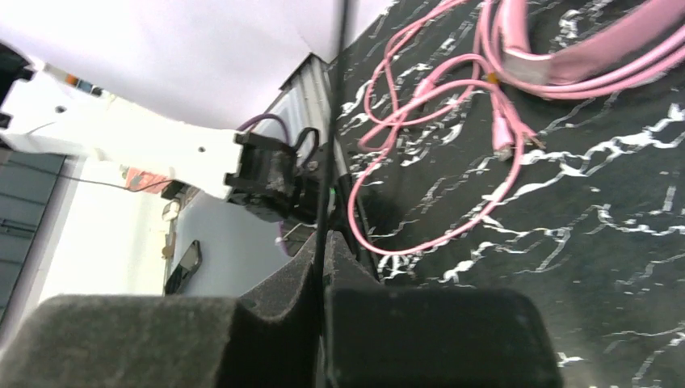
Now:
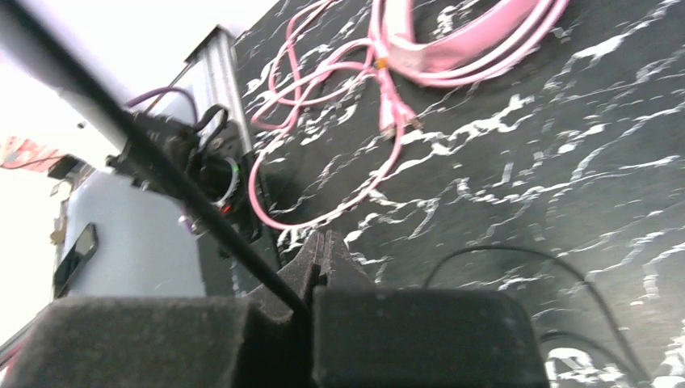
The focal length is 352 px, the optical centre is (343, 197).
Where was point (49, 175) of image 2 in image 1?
[162, 195]
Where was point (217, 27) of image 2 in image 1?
[311, 54]
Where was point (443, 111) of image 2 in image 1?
[572, 128]
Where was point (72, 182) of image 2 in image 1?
[180, 202]
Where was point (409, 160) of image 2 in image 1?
[530, 183]
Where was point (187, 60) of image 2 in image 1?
[281, 87]
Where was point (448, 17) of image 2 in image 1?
[570, 22]
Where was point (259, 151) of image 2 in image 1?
[356, 174]
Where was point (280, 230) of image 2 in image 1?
[380, 256]
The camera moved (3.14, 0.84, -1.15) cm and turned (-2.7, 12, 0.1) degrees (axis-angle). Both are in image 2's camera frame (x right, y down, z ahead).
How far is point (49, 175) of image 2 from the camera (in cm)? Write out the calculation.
Match in image 1: (162, 195)
Lens distortion: small
Corrected for the turn = (162, 195) rotated by (2.7, -12, -0.1) degrees = (55, 177)
Shift in x = 55 − 49 = 6 px, too small to triangulate
Depth by eye ≈ 84.3 cm
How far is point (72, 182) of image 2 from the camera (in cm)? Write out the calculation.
Match in image 1: (180, 202)
Lens distortion: small
Corrected for the turn = (180, 202) rotated by (2.7, -12, -0.1) degrees = (79, 185)
Shift in x = 79 − 72 = 7 px, too small to triangulate
Depth by eye ≈ 81.7 cm
